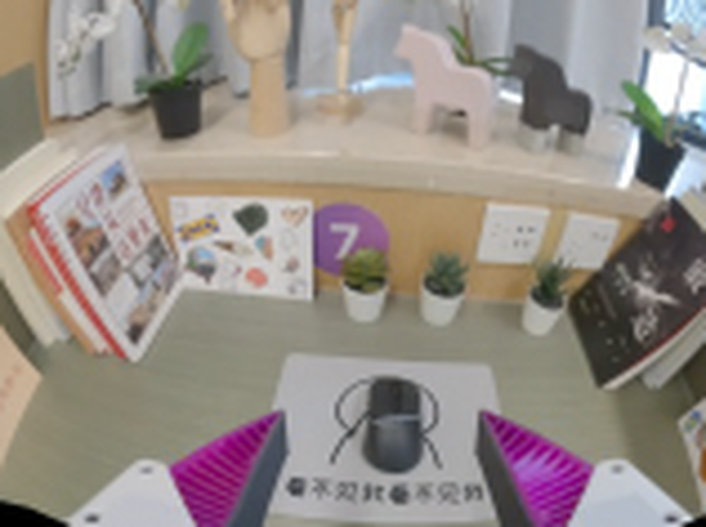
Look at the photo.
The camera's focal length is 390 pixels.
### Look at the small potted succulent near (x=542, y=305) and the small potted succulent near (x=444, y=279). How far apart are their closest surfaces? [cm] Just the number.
8.7

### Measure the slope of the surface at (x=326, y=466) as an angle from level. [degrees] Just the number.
0

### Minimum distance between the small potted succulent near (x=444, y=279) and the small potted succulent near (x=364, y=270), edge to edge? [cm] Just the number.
4.5

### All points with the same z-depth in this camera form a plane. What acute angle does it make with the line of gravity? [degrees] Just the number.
38

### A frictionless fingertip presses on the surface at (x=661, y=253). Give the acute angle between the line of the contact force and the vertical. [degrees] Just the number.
65

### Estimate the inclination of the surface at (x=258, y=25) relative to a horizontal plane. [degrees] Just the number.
83

